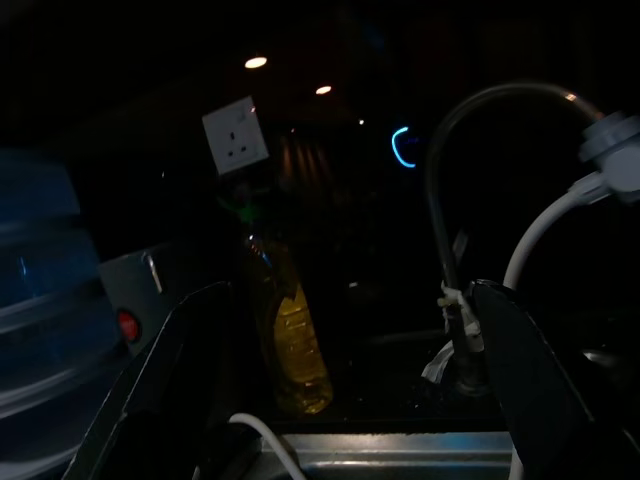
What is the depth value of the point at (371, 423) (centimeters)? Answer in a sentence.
The point at (371, 423) appears at a camera distance of 44.2 cm.
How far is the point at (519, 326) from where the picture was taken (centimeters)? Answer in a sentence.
Along the camera's viewing axis, the point at (519, 326) is 8.2 cm out.
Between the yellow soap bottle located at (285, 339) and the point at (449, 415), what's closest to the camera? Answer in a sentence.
The yellow soap bottle located at (285, 339) and the point at (449, 415) differ in depth, and the closer of them is the point at (449, 415).
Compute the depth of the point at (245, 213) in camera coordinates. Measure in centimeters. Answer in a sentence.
The point at (245, 213) appears at a camera distance of 47.7 cm.
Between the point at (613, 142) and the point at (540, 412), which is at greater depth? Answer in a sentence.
Of the point at (613, 142) and the point at (540, 412), the more distant from the viewpoint is the point at (613, 142).
